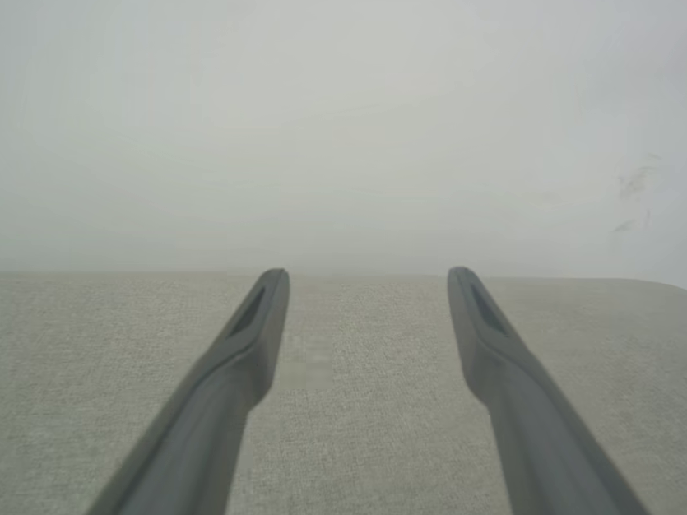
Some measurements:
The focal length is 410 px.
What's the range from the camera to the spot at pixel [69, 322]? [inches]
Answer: 12.9 in
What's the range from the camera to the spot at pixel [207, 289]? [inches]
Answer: 15.8 in
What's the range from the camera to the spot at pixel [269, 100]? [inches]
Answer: 20.9 in
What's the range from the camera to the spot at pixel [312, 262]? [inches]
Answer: 25.4 in
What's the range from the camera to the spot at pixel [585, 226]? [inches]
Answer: 28.7 in
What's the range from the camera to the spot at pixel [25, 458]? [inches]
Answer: 8.7 in
